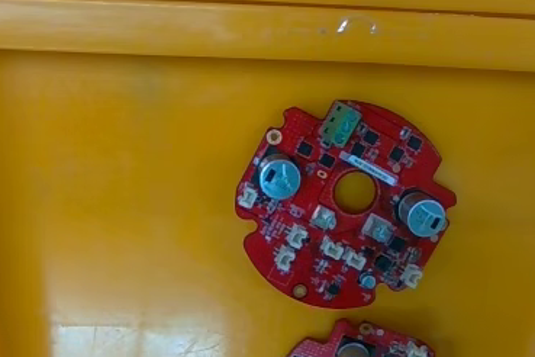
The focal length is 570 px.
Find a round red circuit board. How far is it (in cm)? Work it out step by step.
Location: (300, 237)
Edges: (295, 297), (390, 112)
Size in pixels = √((390 − 295)² + (297 − 112)²) = 208 px
Physical size ≈ 9.0 cm
Depth = focal length × physical size ÷ size in pixels = 570 × 9.0 ÷ 208 = 24.7 cm
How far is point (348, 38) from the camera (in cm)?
16.4
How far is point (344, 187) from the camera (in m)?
0.248
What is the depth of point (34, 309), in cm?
26.8
